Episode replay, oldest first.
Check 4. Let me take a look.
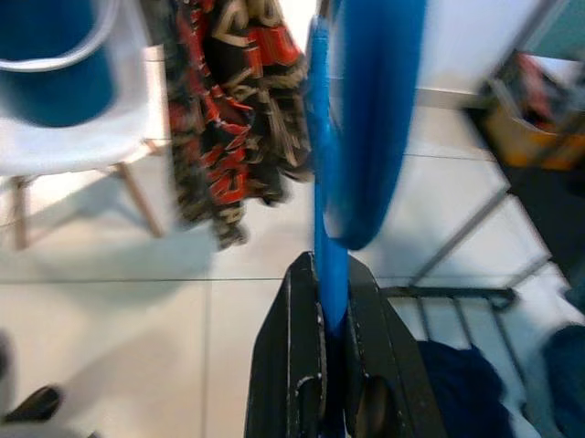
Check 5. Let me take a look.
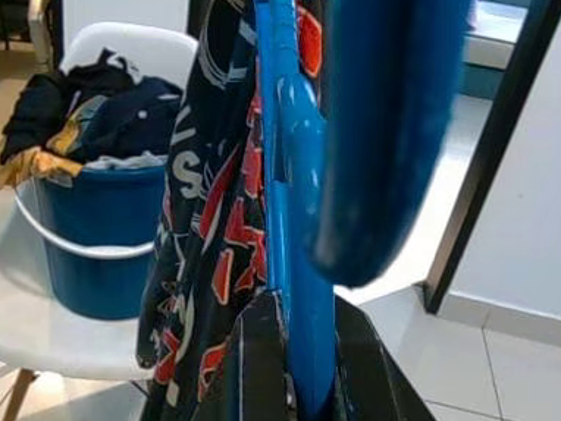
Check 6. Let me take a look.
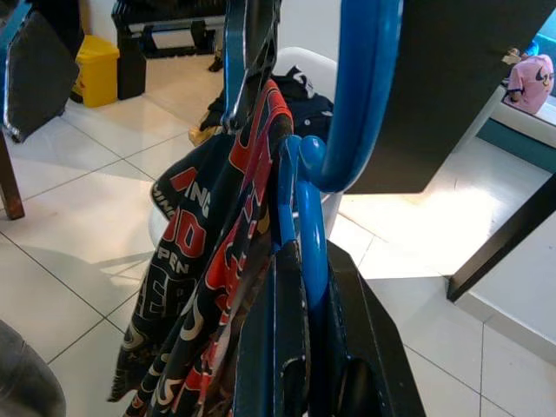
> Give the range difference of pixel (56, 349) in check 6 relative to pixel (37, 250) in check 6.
Roughly -7.5 in
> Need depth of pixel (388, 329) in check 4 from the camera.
Roughly 2.8 in
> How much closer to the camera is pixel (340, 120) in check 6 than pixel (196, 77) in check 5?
9.4 in
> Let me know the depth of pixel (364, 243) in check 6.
Roughly 51.9 in
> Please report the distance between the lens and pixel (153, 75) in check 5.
Roughly 40.6 in
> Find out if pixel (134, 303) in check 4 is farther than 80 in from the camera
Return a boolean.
False
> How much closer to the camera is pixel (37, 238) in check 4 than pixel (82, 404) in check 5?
8.5 in
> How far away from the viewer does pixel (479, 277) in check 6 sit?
Roughly 45.8 in
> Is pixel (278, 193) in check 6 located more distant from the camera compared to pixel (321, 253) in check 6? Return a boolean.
True
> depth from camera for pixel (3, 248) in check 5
Roughly 38.8 in
